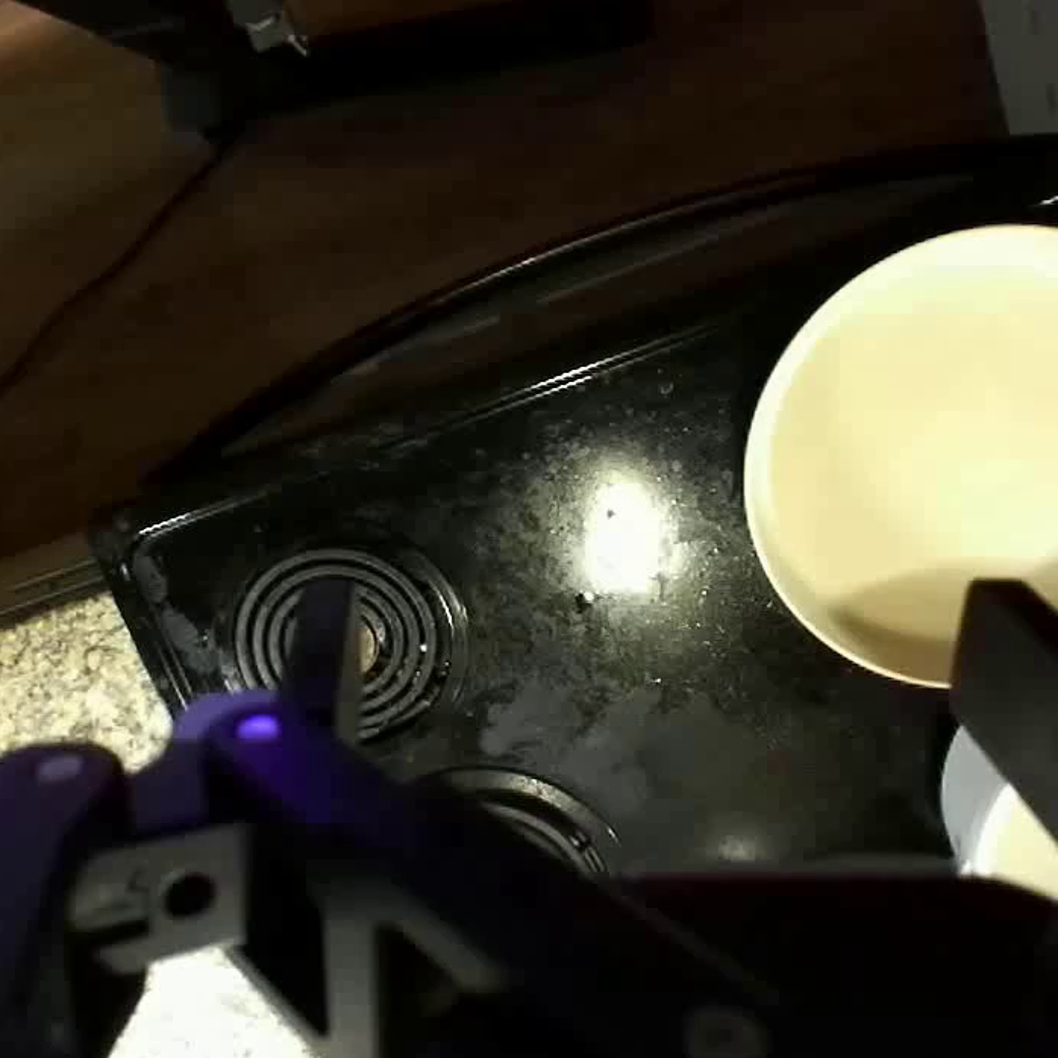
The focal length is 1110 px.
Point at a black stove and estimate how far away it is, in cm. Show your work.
Position in the image: (604, 684)
Endpoints: (619, 315), (832, 857)
Apparent size = √((832 - 619)² + (857 - 315)²) = 582 px
Actual size ≈ 42.3 cm
Depth = focal length × actual size / apparent size = 1110 × 42.3 / 582 = 80.7 cm
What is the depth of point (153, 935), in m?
0.114
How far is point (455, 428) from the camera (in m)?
0.748
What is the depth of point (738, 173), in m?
1.532
